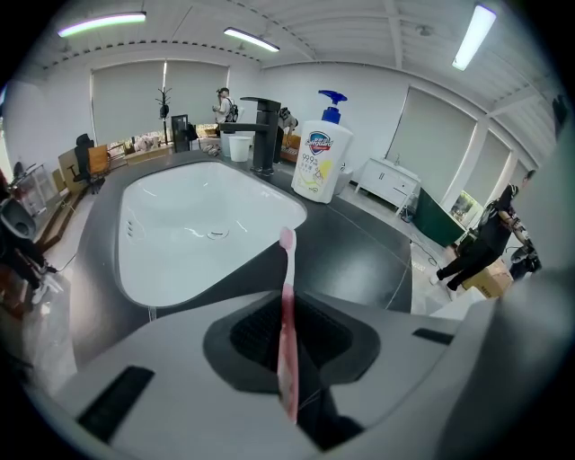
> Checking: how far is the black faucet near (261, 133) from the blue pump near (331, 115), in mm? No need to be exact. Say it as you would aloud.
one hundred seventy-seven millimetres
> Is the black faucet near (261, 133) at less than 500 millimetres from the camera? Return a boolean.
true
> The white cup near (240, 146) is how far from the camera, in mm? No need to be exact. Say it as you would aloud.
three hundred eighty-five millimetres
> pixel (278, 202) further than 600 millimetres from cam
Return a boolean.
false
